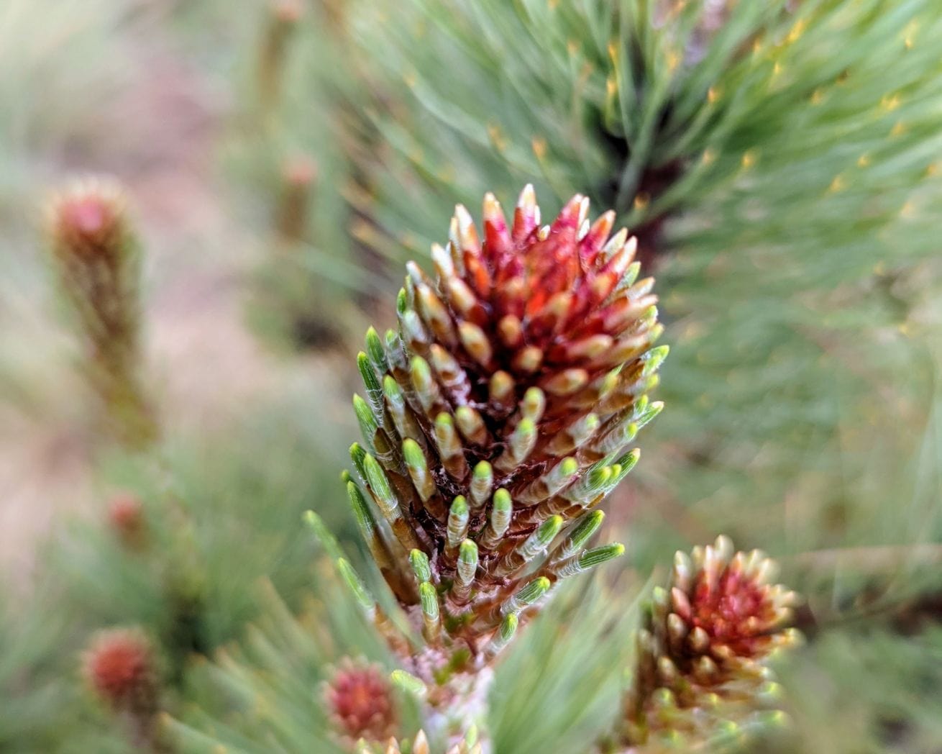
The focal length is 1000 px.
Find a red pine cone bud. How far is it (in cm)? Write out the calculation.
Position in the image: (502, 416)
Endpoints: (438, 642), (574, 197)
Size in the image = √((574 - 438)² + (642 - 197)²) = 465 px
Physical size ≈ 6.5 cm
Distance from the camera = focal length · physical size / size in the image = 1000 · 6.5 / 465 = 14.0 cm
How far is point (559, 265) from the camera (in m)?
0.14
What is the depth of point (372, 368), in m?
0.14
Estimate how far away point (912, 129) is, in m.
0.20
